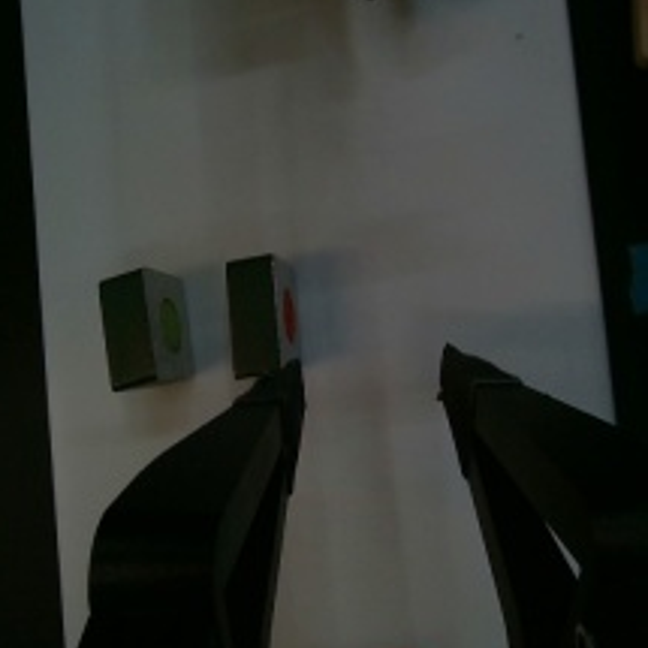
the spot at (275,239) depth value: 23.0 cm
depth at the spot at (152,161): 24.1 cm
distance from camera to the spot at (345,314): 22.3 cm
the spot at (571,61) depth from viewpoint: 21.2 cm
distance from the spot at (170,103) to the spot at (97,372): 10.7 cm
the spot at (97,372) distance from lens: 24.1 cm
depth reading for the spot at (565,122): 21.1 cm
